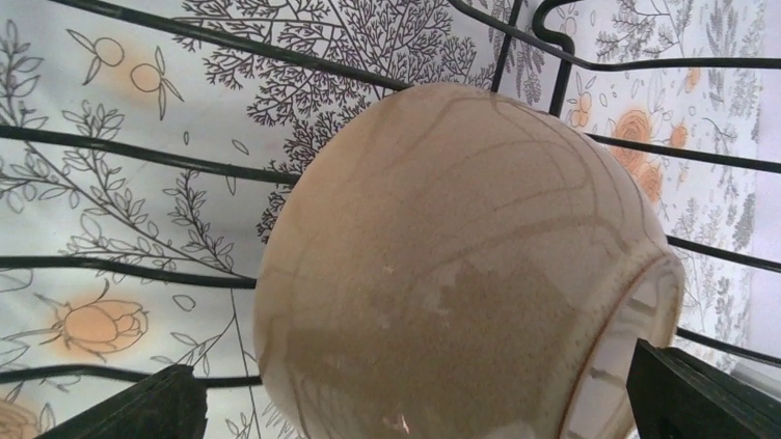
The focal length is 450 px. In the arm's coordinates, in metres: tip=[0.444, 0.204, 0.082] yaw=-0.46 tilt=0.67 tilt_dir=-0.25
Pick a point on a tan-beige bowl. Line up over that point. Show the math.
Tan-beige bowl: pixel (453, 287)
Spot straight below the gripper: (415, 387)
Gap right in the picture ≈ 0.002 m
Gap up in the picture ≈ 0.027 m
Picture right, in the arm's axes = (cos(yaw), sin(yaw)) = (cos(-0.46), sin(-0.46)) = (0.896, -0.444)
Picture up, in the arm's axes = (-sin(yaw), cos(yaw)) = (0.444, 0.896)
Move = gap right · picture right + gap up · picture up = 0.002 · (0.896, -0.444) + 0.027 · (0.444, 0.896) = (0.014, 0.023) m
Goal = tip + move = (0.444, 0.204) + (0.014, 0.023) = (0.458, 0.227) m
Length of the move = √(0.014² + 0.023²) = 0.027 m
Lined up to begin with (within 0.02 m)? 0.027 ≥ 0.02, so no
